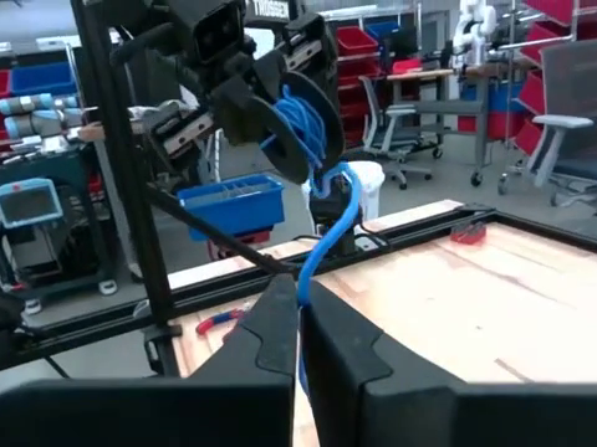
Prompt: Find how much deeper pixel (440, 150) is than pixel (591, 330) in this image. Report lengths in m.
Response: 3.89

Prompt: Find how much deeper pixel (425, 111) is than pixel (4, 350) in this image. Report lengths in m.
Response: 3.12

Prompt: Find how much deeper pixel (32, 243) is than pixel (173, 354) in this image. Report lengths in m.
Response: 1.59

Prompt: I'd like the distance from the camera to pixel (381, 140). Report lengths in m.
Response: 3.83

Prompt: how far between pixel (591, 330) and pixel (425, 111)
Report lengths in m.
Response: 3.43

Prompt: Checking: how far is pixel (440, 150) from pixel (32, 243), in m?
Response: 3.89

